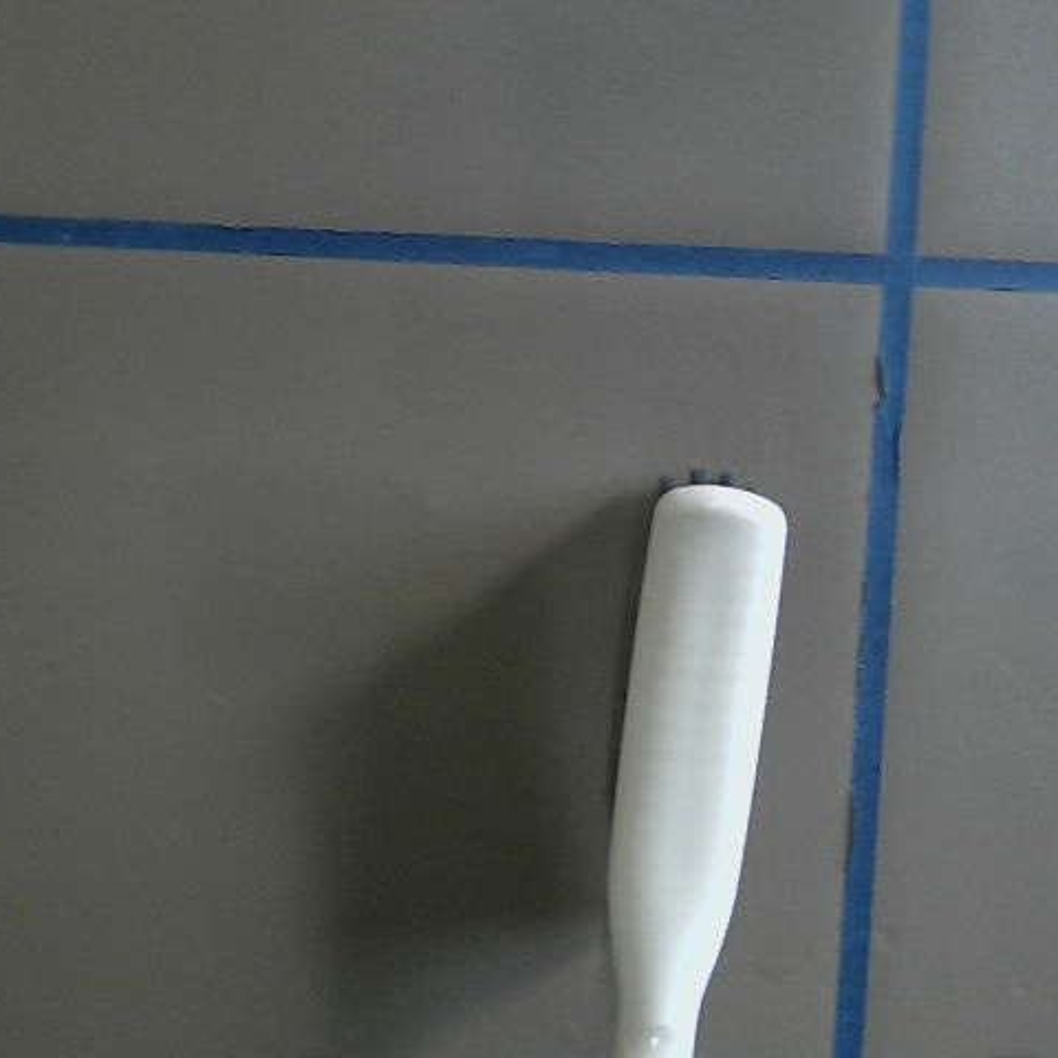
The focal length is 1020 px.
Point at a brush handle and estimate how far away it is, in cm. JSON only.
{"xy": [706, 629], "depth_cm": 29.3}
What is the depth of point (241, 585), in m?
0.36
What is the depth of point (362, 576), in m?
0.36
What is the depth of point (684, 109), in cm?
34.3
